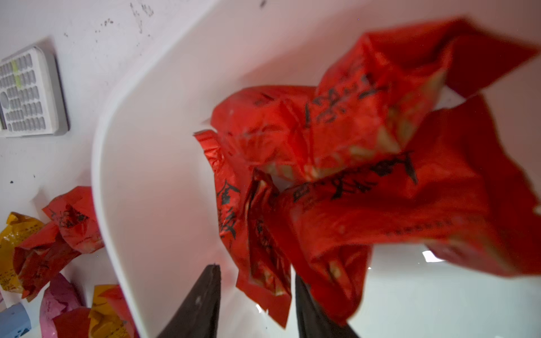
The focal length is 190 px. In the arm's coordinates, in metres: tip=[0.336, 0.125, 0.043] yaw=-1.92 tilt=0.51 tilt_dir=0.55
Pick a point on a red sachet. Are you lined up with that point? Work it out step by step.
Red sachet: at (277, 131)
Going straight down, the gripper lands at: (284, 242)
Offset right in the picture ~ 0.010 m (as if seen from straight overhead; perspective puts the point's pixel left of the landing spot)
Offset up in the picture ~ 0.066 m
Picture right, in the arm's axes = (cos(yaw), sin(yaw)) = (cos(-1.92), sin(-1.92)) = (-0.342, -0.940)
Picture up, in the arm's axes = (-sin(yaw), cos(yaw)) = (0.940, -0.342)
Move = offset right * picture right + offset up * picture up = 0.010 * (-0.342, -0.940) + 0.066 * (0.940, -0.342) = (0.059, -0.032) m
Target = tip + move = (0.336, 0.125) + (0.059, -0.032) = (0.395, 0.093) m
Distance to move = sqrt(0.059**2 + (-0.032)**2) = 0.067 m
Lined up (within 0.02 m)? 0.067 >= 0.02, so no
